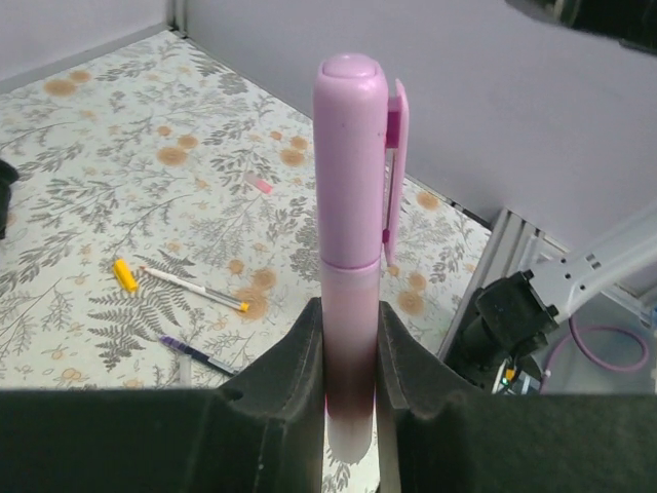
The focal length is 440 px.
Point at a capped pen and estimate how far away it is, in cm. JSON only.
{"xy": [349, 195], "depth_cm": 8.7}
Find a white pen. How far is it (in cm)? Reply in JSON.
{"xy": [195, 290], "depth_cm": 52.2}
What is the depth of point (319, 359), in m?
0.100
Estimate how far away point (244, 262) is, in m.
0.572
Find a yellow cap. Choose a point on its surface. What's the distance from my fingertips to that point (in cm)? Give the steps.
Where the fingertips would meet: pixel (354, 307), depth ≈ 14.9 cm
Yellow cap: pixel (125, 274), depth ≈ 50.2 cm
Forward = object depth - fingertip depth = 50.2 - 14.9 = 35.3 cm
Right of the fingertips ≈ -26.7 cm
Down from the fingertips ≈ 0.8 cm
Straight-line distance = sqrt(forward^2 + right^2 + down^2) = sqrt(35.3^2 + (-26.7)^2 + 0.8^2) = 44.3 cm
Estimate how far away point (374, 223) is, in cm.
9.2
